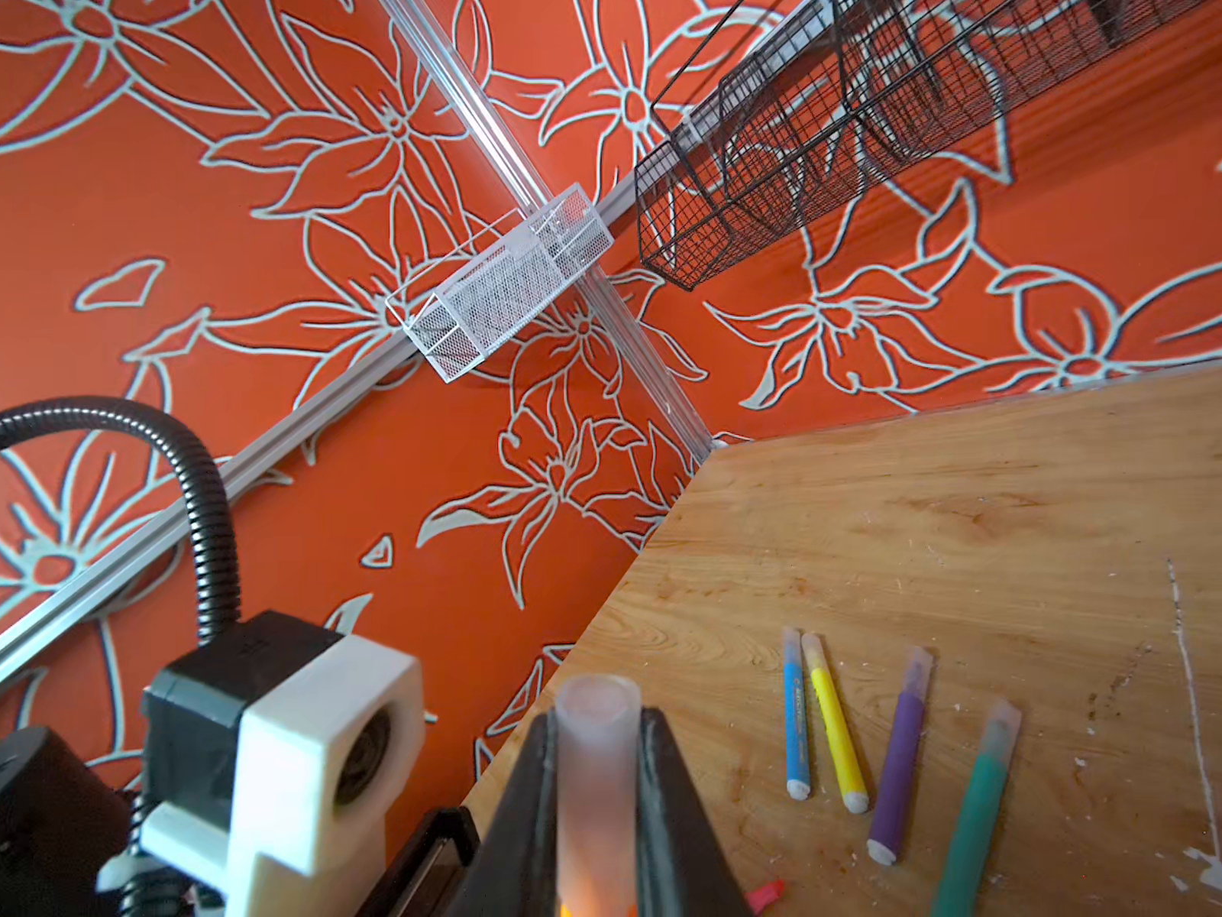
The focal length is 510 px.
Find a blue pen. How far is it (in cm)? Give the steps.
Pixel: (796, 715)
Edges: (791, 629), (800, 800)
Span in pixels = √((800 − 791)² + (800 − 629)²) = 171 px
Physical span ≈ 13.0 cm
Distance from the camera = focal length × physical span ÷ span in pixels = 510 × 13.0 ÷ 171 = 38.8 cm
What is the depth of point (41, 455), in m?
0.477
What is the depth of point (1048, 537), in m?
0.384
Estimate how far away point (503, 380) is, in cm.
73.6
